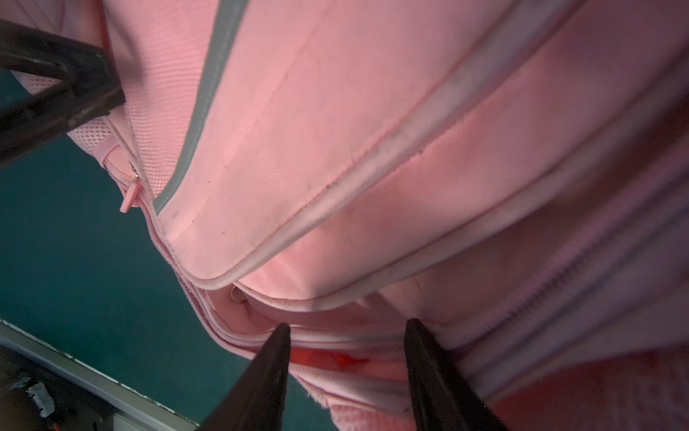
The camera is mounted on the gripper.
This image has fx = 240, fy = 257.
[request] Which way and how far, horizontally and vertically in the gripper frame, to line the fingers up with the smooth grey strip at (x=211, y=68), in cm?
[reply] left: 4.5 cm; up: 9.1 cm
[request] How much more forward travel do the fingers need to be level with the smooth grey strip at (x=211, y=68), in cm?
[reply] approximately 2.9 cm
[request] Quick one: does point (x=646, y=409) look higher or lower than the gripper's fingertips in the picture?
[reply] lower
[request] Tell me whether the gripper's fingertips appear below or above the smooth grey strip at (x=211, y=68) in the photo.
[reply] below
